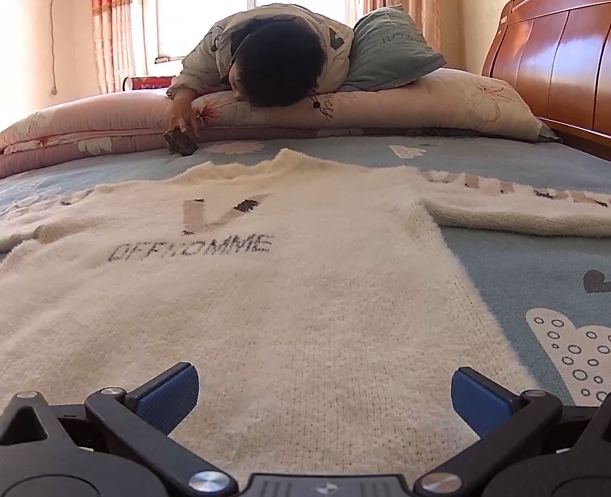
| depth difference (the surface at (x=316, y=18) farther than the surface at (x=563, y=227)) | 55cm. |
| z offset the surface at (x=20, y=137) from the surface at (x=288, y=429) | 93cm. |
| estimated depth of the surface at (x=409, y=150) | 74cm. |
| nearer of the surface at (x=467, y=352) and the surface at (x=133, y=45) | The surface at (x=467, y=352). |
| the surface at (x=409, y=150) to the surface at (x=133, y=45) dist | 244cm. |
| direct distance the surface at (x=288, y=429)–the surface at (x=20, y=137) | 144cm. |
